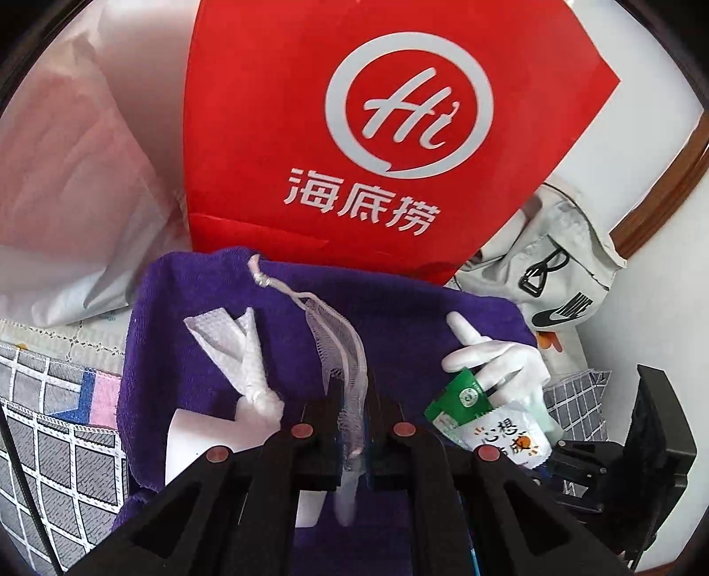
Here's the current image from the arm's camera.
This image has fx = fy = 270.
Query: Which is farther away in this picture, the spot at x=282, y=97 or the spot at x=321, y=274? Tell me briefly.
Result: It's the spot at x=321, y=274.
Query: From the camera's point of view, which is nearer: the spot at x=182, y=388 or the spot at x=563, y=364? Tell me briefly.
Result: Pretty sure it's the spot at x=182, y=388.
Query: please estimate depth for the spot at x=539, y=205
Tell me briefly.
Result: 0.191 m or so.
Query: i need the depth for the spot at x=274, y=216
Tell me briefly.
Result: Approximately 0.159 m.
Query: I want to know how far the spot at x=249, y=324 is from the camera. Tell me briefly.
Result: Looks like 0.167 m.
